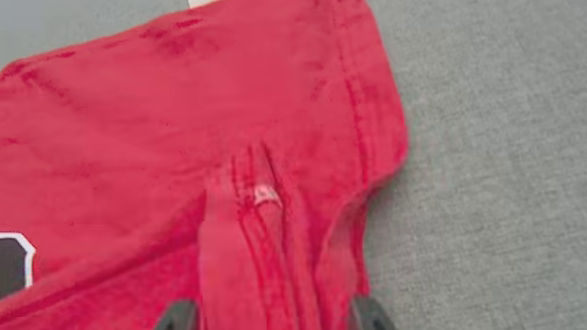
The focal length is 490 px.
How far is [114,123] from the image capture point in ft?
0.731

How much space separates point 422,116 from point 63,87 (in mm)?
174

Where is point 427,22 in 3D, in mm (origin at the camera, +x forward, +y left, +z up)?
(223, -55, 58)

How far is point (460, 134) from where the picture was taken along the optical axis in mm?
173

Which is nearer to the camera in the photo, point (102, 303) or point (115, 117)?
point (102, 303)

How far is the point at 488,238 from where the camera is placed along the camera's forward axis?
143 mm

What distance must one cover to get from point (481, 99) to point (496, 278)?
0.072m

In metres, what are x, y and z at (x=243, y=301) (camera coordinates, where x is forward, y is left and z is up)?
(0.114, 0.012, -0.032)

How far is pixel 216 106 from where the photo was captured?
0.211m

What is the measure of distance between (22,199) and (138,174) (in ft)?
0.182

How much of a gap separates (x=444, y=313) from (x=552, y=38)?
0.121m

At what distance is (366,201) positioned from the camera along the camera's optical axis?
158mm

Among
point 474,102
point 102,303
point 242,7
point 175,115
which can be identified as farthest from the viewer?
point 242,7

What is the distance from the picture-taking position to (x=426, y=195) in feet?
0.516

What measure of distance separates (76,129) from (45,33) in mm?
157

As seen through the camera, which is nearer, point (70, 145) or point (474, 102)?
point (474, 102)

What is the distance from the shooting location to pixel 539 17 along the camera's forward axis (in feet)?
0.686

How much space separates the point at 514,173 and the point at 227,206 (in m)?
0.089

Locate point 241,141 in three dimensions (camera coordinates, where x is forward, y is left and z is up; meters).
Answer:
(0.189, 0.020, 0.009)

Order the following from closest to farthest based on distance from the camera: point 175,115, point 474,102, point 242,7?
point 474,102
point 175,115
point 242,7

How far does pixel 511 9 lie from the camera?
0.217 meters

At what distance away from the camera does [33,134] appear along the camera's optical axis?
23.2 cm
